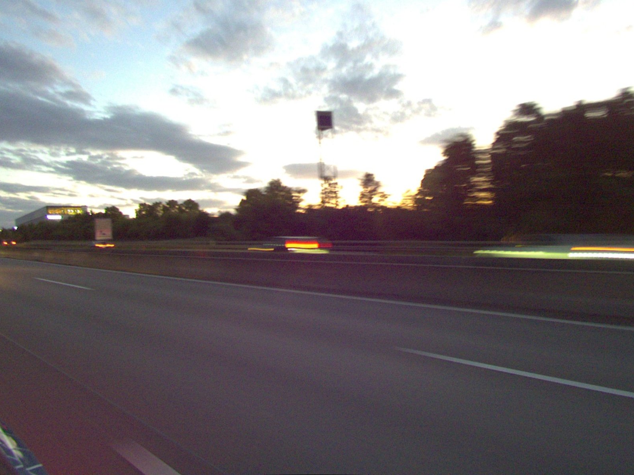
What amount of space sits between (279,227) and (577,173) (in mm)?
36599

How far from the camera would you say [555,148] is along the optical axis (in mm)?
30440

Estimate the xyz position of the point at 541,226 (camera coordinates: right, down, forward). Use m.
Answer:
(16.82, -0.82, 29.66)

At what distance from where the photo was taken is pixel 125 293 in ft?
38.3

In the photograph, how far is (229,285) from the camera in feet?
44.5

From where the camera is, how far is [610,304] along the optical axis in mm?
7165

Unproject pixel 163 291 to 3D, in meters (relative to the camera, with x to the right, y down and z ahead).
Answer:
(-4.75, 1.62, 12.23)

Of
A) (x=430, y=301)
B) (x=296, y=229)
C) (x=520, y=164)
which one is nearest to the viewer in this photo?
(x=430, y=301)

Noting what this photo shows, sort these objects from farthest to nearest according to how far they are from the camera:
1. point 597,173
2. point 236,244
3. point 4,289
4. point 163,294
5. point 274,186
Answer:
point 274,186
point 236,244
point 597,173
point 4,289
point 163,294

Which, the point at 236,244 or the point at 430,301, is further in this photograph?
the point at 236,244

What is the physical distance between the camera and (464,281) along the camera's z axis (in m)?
8.98

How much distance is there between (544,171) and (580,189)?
2807mm

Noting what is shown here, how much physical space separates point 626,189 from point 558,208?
4133mm

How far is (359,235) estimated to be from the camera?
195 feet

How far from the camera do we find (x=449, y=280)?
30.3 feet

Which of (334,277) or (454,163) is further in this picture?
(454,163)

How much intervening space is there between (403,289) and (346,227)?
161ft

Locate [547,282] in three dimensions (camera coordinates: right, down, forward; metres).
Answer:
(4.59, 0.88, 7.92)

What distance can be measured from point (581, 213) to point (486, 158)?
7843mm

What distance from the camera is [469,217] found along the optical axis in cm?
3436

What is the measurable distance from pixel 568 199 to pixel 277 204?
36.3 meters

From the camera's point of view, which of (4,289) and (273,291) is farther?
(4,289)

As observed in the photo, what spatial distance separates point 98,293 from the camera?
11.9m
